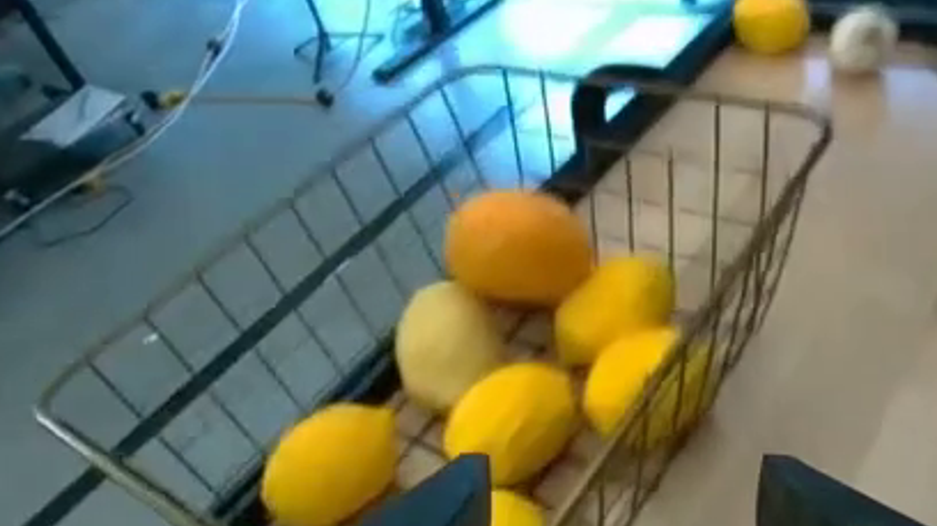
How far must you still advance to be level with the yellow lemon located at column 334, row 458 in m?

~0.211 m

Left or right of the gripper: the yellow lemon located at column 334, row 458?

left

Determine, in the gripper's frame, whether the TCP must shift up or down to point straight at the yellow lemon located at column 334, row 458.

down

